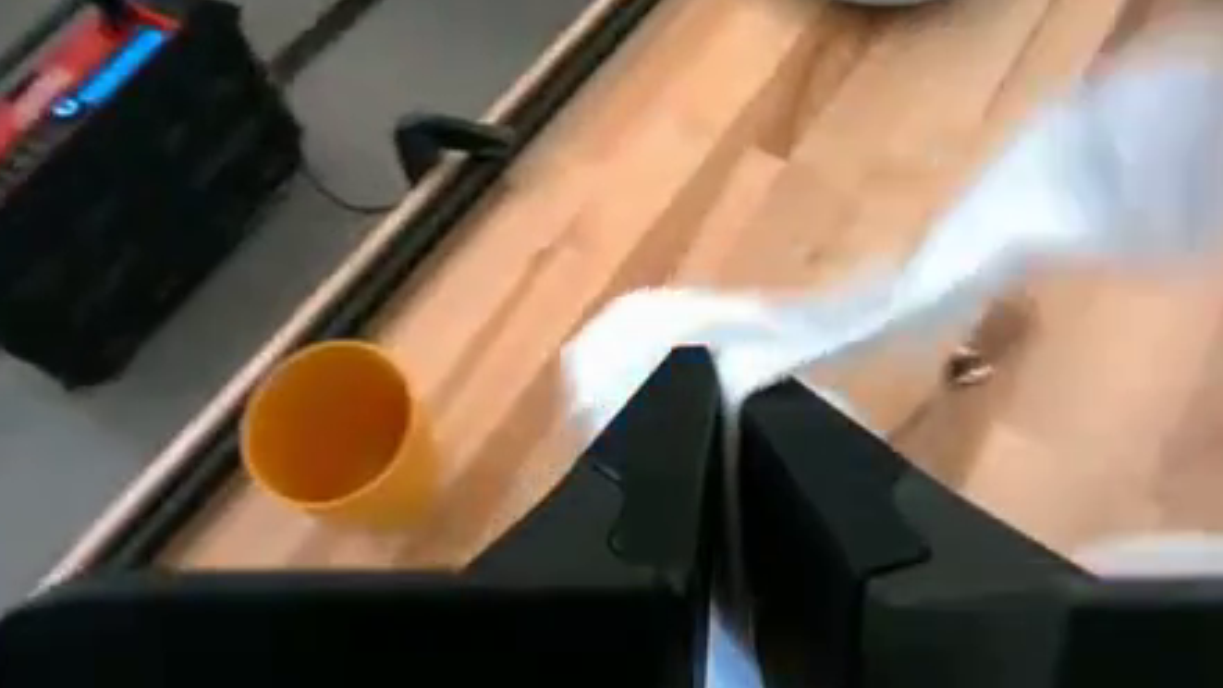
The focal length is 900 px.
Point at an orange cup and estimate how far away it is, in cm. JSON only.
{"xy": [334, 439], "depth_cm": 45.7}
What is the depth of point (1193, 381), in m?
0.51
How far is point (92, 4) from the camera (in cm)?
121.6
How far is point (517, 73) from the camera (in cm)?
168.3
